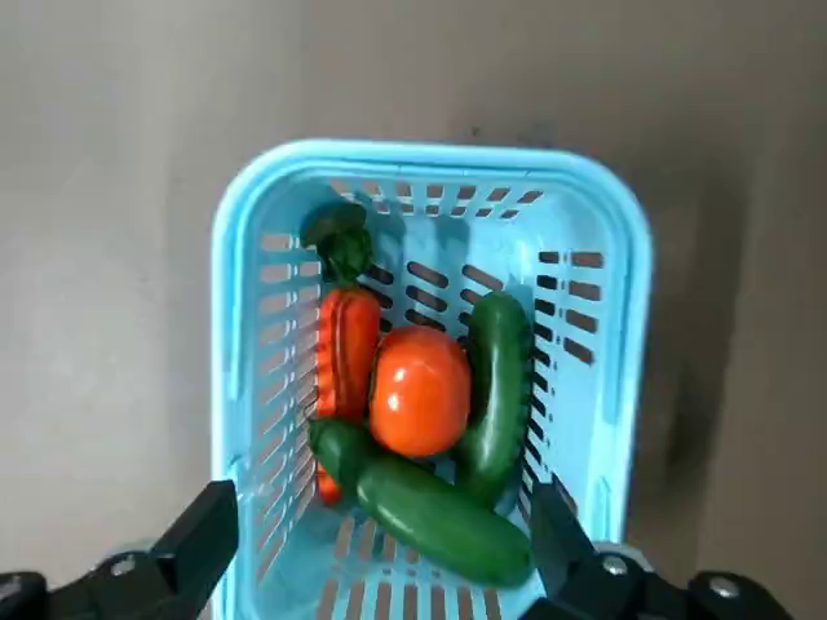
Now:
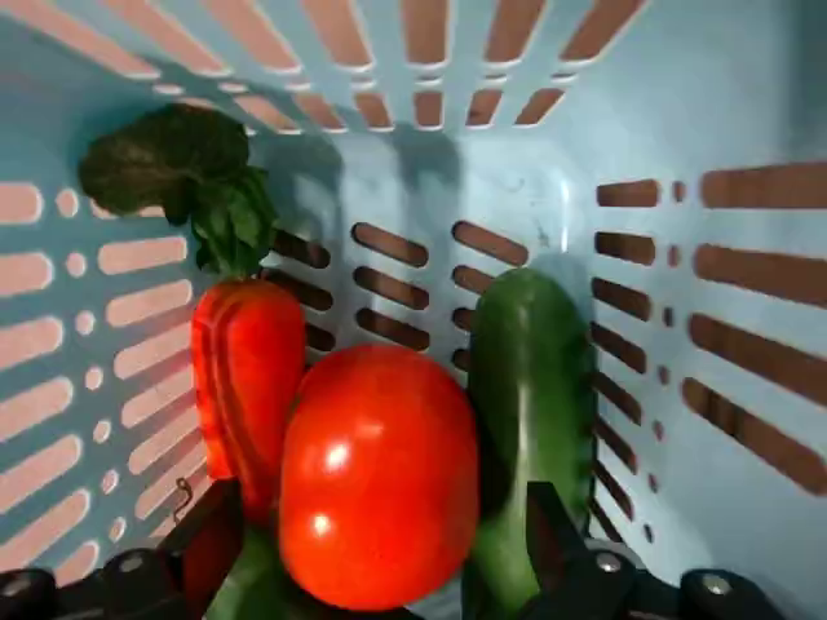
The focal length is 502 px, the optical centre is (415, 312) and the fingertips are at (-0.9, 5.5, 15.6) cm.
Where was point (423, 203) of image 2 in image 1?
[447, 254]
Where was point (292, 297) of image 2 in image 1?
[375, 299]
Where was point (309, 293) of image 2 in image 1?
[381, 298]
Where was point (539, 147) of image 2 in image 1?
[511, 229]
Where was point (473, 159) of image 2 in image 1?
[476, 233]
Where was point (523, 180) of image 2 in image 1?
[502, 245]
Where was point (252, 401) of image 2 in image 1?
[353, 350]
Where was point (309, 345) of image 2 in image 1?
[379, 327]
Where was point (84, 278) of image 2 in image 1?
[295, 277]
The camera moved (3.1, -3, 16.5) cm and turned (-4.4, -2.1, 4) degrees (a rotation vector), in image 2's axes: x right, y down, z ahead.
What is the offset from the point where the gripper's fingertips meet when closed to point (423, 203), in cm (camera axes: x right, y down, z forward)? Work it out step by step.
Same point in image 1: (447, 254)
Lens distortion: small, but the parallax is too slight for a reliable depth
Estimated depth ≈ 20.2 cm
Right of the camera = (x − centre x) × depth ÷ focal length = (423 − 415) × 20.2 ÷ 502 = 0.3 cm
Down from the camera = (y − centre y) × depth ÷ focal length = (203 − 312) × 20.2 ÷ 502 = -4.4 cm
Offset = (right, down, depth) − fingertips = (0.3, -4.4, 20.2) − (-0.9, 5.5, 15.6) = (1.2, -9.9, 4.6) cm
Between the fingers? no
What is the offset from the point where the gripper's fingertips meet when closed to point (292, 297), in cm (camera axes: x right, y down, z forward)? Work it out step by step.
Same point in image 1: (375, 299)
Lens distortion: small
With the camera's turn undone = (375, 299) rotated by (4.4, 2.1, -4) degrees = (391, 263)
Shift in x = 391 − 292 = 99 px
Pixels from centre = 391 − 415 = -24 px
Depth = (focal length × move right − pixels from centre × move ahead) ÷ shift = (502 × 3.1 − (-24) × 16.5) ÷ 99 = (1556.2 − (-396)) ÷ 99 = 1952.2 ÷ 99 = 19.7 cm
Right of the camera = (x − centre x) × depth ÷ focal length = (292 − 415) × 19.7 ÷ 502 = -4.8 cm
Down from the camera = (y − centre y) × depth ÷ focal length = (297 − 312) × 19.7 ÷ 502 = -0.6 cm
Offset = (right, down, depth) − fingertips = (-4.8, -0.6, 19.7) − (-0.9, 5.5, 15.6) = (-3.9, -6.1, 4.1) cm
Between the fingers? no
